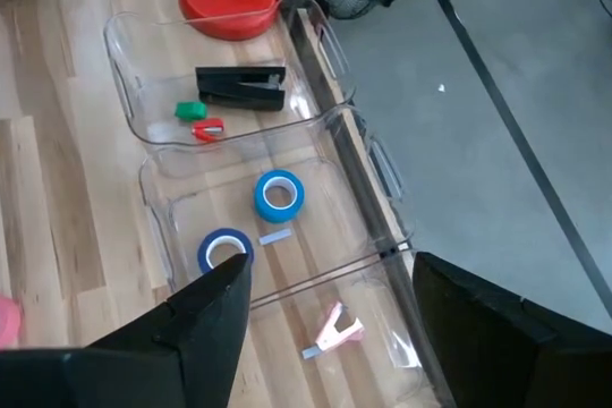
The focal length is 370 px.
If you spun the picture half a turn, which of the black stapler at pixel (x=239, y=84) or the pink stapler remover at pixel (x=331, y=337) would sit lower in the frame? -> the black stapler
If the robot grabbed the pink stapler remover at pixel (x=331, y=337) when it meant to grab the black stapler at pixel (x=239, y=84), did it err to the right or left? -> right
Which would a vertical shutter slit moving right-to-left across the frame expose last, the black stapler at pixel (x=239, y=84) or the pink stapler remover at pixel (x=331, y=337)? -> the black stapler
